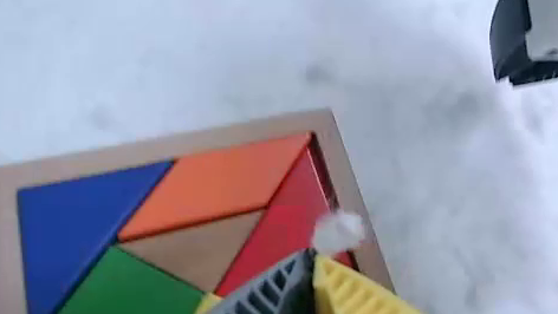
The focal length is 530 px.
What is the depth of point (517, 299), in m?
0.198
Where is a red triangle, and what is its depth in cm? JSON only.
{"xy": [279, 227], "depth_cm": 18.2}
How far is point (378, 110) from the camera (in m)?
0.221
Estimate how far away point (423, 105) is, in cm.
22.7
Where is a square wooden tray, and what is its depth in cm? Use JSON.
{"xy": [348, 174], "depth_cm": 19.8}
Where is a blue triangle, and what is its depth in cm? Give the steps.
Pixel: (73, 222)
Opposite edges: (27, 188), (104, 250)
Apparent size = √((104 − 27)² + (250 − 188)²) = 99 px
True size ≈ 3.2 cm
Depth = focal length × true size / apparent size = 530 × 3.2 / 99 = 17.1 cm
